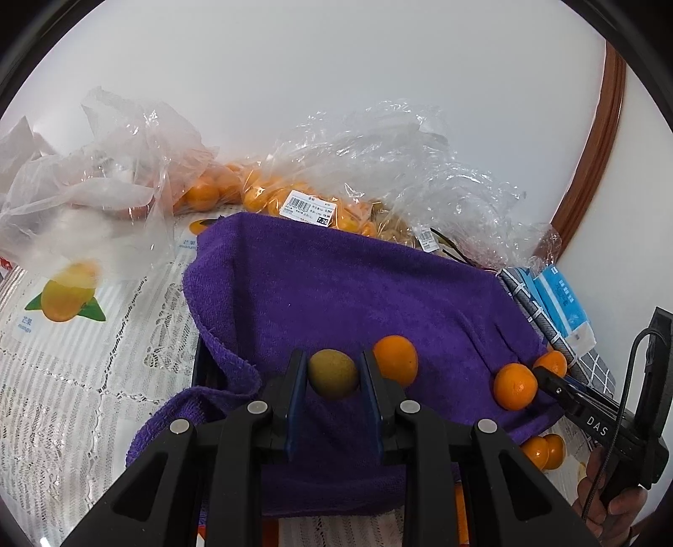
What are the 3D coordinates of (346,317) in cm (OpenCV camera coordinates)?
(1.1, 2.0, 19.9)

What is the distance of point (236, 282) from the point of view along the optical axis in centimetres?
16.1

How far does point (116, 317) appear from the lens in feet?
0.426

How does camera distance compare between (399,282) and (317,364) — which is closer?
(317,364)

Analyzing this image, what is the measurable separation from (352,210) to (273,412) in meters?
0.259

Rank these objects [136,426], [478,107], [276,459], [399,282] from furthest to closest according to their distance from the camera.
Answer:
1. [478,107]
2. [399,282]
3. [136,426]
4. [276,459]

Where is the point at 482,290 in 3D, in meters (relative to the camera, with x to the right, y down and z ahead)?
(0.188, -0.001, 0.285)

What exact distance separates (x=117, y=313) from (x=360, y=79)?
0.386 meters

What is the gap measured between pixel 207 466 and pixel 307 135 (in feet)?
1.174

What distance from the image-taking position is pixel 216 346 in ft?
0.344

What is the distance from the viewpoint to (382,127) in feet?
1.027

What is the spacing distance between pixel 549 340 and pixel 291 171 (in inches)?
15.38

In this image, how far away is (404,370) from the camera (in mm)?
149

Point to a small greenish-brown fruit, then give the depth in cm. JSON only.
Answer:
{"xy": [334, 373], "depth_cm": 11.1}

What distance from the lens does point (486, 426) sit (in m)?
0.062

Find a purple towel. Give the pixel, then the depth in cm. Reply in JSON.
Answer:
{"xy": [336, 285], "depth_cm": 22.7}

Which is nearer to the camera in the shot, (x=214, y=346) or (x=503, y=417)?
(x=214, y=346)

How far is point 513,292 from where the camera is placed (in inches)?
11.14

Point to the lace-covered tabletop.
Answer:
(84,378)

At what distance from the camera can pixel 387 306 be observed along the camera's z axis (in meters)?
0.229
